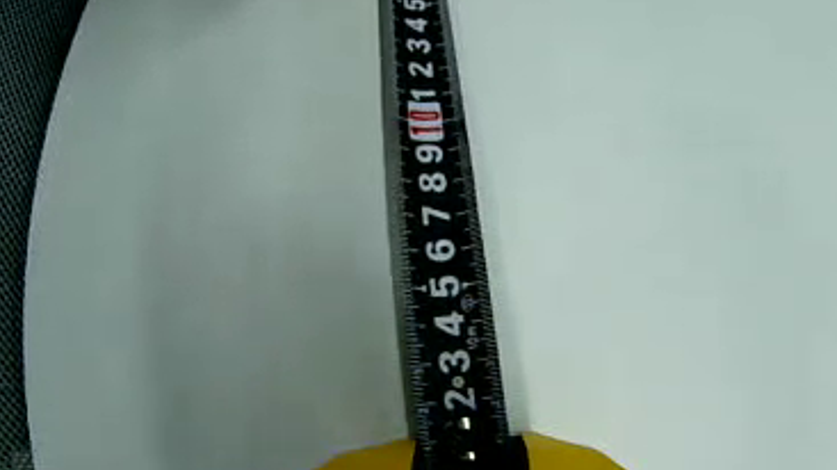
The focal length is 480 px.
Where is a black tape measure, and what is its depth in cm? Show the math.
Pixel: (443, 286)
Endpoints: (390, 196), (474, 185)
Size in the image = √((474 − 390)² + (196 − 185)²) = 85 px
Actual size ≈ 2.3 cm
Depth = focal length × actual size ÷ size in the image = 480 × 2.3 ÷ 85 = 13.0 cm
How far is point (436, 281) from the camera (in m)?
0.122
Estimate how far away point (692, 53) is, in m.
0.167
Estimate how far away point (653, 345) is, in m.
0.134
